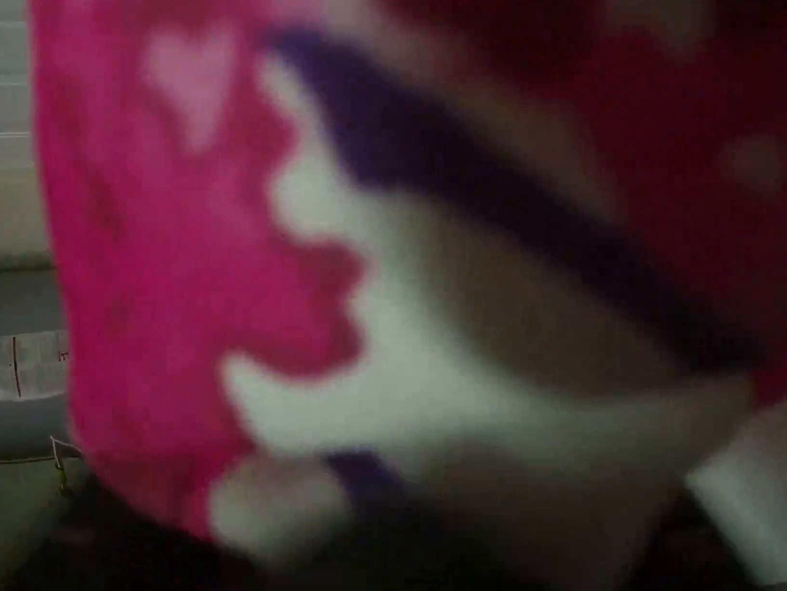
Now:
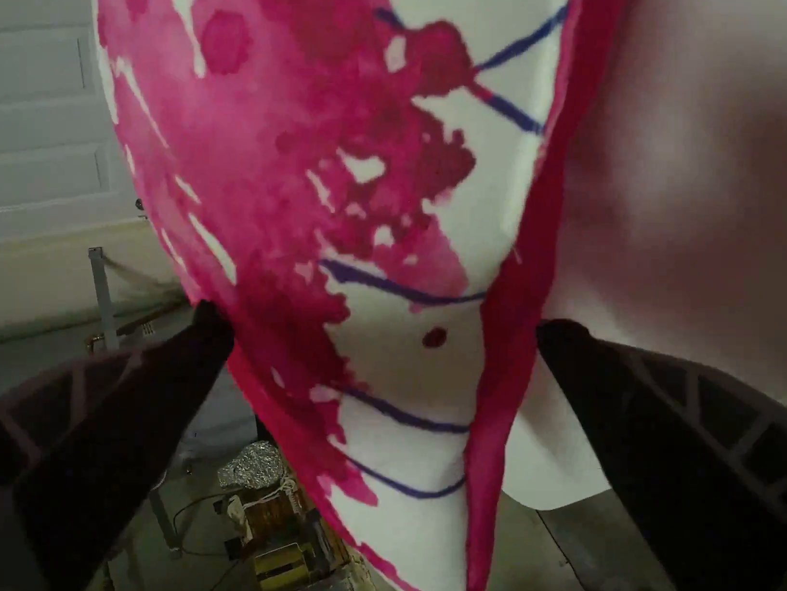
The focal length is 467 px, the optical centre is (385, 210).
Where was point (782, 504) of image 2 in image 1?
on the gripper
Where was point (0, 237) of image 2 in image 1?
[9, 164]
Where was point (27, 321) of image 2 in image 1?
[26, 255]
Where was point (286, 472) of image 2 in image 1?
hidden
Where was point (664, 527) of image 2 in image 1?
on the gripper
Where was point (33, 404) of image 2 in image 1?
on the gripper
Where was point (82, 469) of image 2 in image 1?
on the gripper
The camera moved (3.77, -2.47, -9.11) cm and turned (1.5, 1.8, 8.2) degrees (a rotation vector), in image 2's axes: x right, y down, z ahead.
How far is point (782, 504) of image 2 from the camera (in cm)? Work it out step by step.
Match in image 1: it moves with the camera, so can't triangulate
Estimated depth ~ 4.8 cm
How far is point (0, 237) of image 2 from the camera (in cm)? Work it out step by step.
Match in image 1: (9, 164)
Lens distortion: too large to triangulate
Estimated depth ~ 131.0 cm
